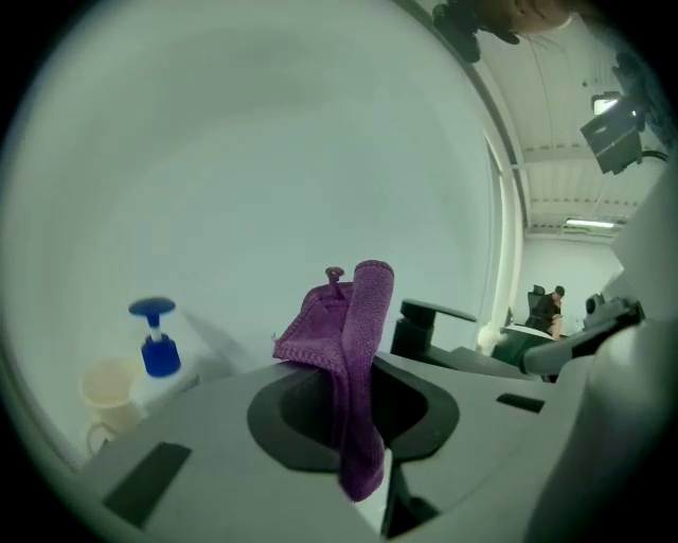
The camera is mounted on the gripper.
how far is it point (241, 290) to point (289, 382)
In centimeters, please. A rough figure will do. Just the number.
12

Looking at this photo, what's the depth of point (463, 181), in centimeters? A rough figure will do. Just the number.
37

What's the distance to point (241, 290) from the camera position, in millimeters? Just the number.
143

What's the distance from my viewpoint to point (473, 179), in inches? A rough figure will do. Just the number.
16

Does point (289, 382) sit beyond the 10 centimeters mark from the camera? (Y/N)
N

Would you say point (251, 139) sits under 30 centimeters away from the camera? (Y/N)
Y

